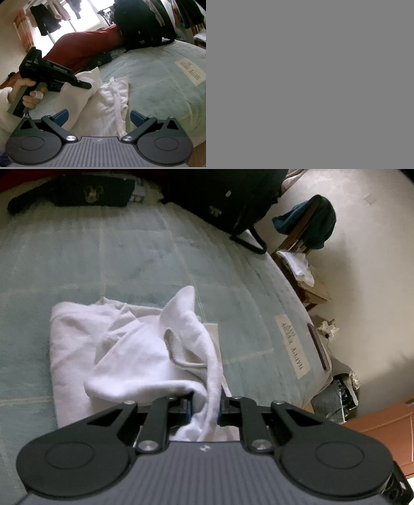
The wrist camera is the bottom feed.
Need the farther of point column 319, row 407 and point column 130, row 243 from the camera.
point column 319, row 407
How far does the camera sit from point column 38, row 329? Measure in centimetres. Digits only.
17.0
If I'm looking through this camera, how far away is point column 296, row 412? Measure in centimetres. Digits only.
8.3
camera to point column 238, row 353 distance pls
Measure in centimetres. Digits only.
32.2
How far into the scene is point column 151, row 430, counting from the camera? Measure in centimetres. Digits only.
7.1
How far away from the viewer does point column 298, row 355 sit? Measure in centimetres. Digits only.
43.1
